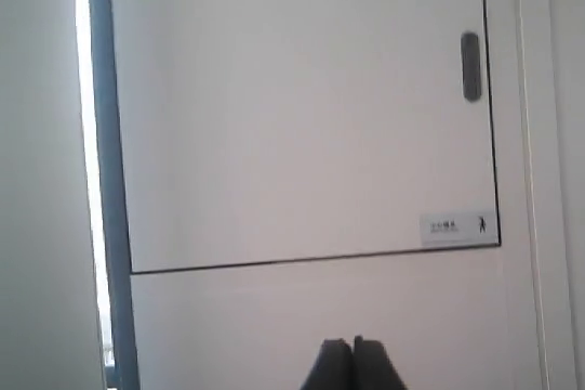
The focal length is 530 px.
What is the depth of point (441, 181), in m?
0.795
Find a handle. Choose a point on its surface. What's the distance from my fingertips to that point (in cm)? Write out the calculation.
Where the fingertips would meet: at (351, 378), depth ≈ 12.0 cm
Handle: at (469, 38), depth ≈ 78.7 cm
Ahead = object depth - fingertip depth = 78.7 - 12.0 = 66.7 cm
Right of the fingertips ≈ 18.3 cm
Down from the fingertips ≈ -32.2 cm
Straight-line distance = √(ahead² + right² + down²) = √(66.7² + 18.3² + (-32.2)²) = 76.3 cm
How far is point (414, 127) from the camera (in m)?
0.797
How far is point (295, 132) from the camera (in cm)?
81.0
